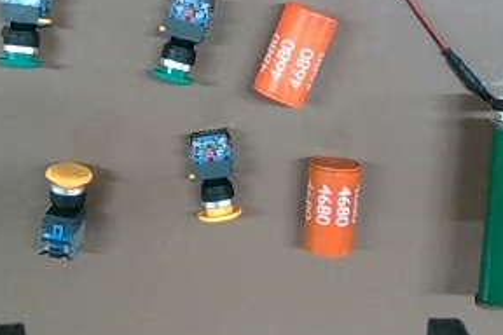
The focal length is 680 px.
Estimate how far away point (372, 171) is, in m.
0.620
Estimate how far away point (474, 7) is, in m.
0.599
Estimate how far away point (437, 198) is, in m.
0.624
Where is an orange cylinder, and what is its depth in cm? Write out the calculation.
Position in the image: (301, 39)
Edges: (277, 99), (313, 10)
Apparent span = sqrt((313 - 277)^2 + (99 - 10)^2) = 96 px
True span: about 8.0 cm
Distance = focal length * true span / apparent span = 680 * 8.0 / 96 = 56.7 cm
